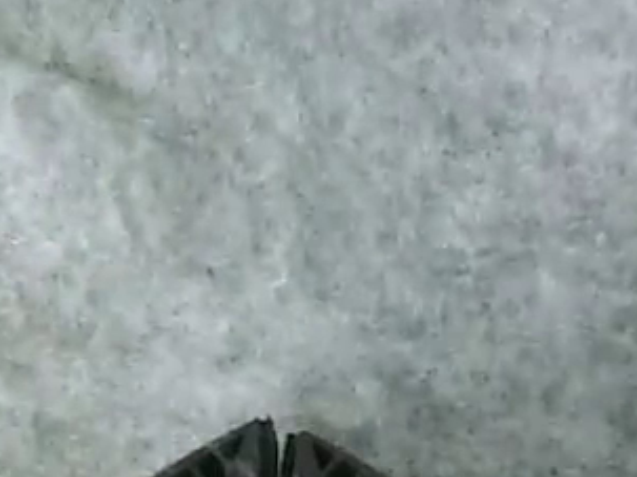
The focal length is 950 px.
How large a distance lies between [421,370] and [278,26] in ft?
0.182

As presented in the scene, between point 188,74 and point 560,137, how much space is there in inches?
2.19

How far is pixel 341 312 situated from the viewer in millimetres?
138

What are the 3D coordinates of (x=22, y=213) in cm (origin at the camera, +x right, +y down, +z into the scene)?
(-4.4, -0.4, 14.3)

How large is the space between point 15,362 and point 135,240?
2.5 centimetres

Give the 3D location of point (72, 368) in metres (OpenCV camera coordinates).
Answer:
(-0.036, 0.019, 0.140)

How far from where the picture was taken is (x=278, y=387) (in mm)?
137

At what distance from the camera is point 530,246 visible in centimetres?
13.7

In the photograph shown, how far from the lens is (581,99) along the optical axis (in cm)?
14.0

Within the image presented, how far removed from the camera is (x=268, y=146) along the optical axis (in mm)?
142

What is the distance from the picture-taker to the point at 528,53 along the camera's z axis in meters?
0.141

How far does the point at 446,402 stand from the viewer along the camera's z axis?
0.134 m

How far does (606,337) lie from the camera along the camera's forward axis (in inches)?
5.26

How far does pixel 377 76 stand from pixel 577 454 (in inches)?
2.42

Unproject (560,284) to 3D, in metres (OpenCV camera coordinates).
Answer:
(0.034, 0.007, 0.135)

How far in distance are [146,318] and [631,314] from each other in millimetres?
69

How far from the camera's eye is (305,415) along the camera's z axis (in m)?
0.136
